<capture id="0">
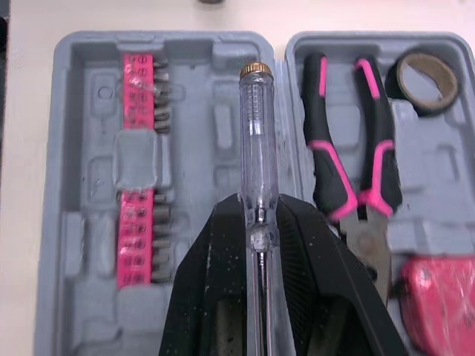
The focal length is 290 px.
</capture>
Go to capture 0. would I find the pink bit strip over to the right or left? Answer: right
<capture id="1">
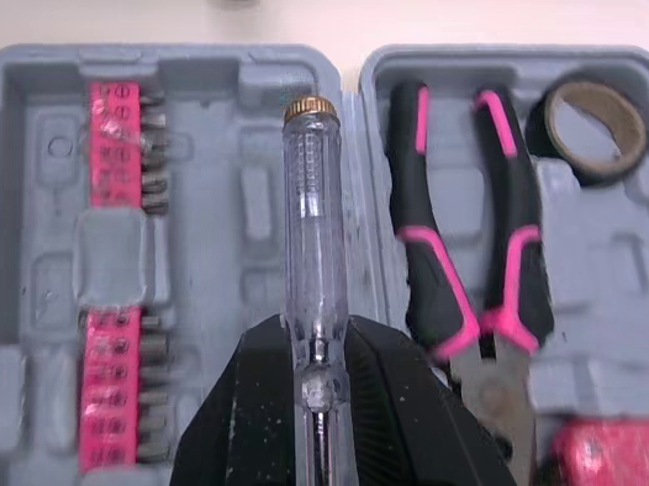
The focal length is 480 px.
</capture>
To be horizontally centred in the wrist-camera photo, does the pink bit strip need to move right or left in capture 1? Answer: left
